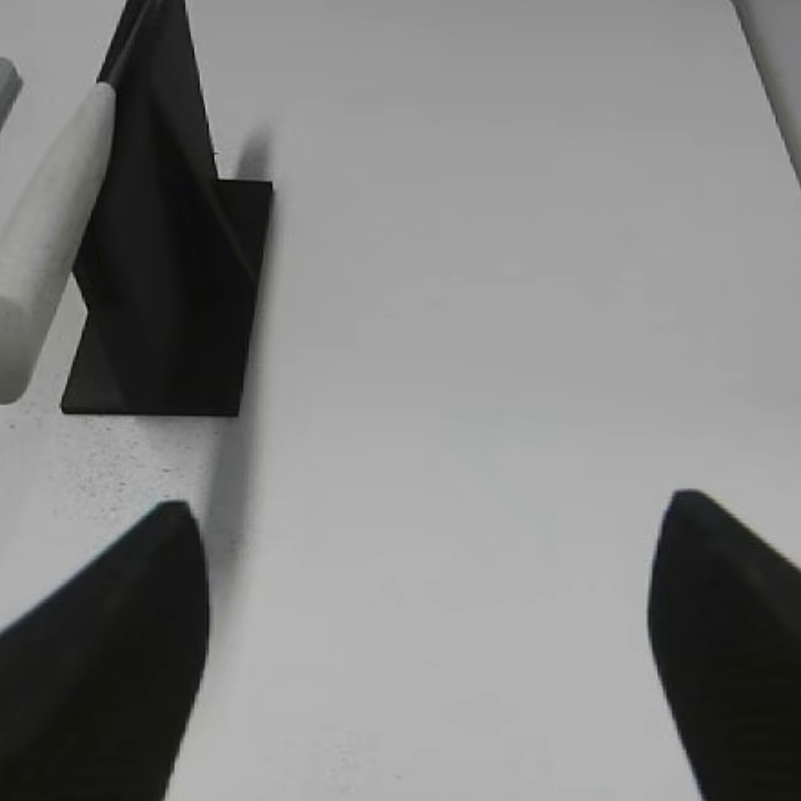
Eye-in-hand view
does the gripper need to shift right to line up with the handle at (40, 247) No.
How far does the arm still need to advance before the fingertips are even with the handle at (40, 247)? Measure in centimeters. 17 centimeters.
